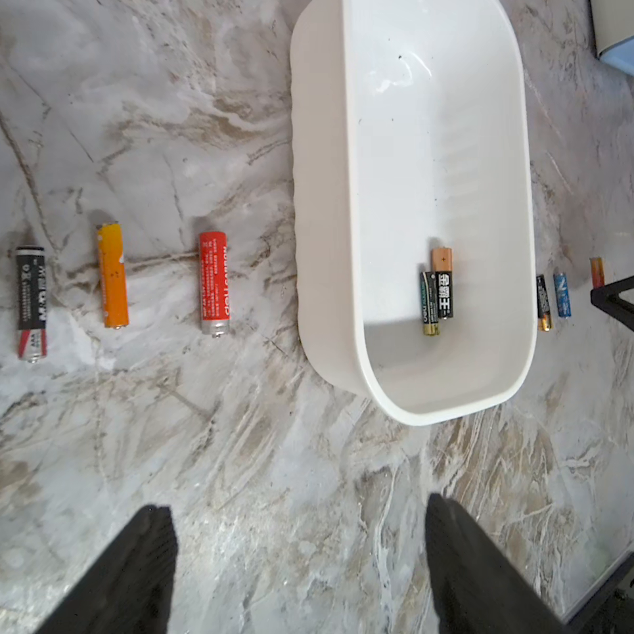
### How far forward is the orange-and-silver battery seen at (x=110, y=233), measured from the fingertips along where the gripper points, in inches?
The orange-and-silver battery seen at (x=110, y=233): 4.7 inches.

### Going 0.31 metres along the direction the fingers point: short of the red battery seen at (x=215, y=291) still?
No

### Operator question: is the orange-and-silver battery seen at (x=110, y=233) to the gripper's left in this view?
Yes

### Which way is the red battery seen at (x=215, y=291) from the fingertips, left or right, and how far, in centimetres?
4.3 centimetres left, approximately.

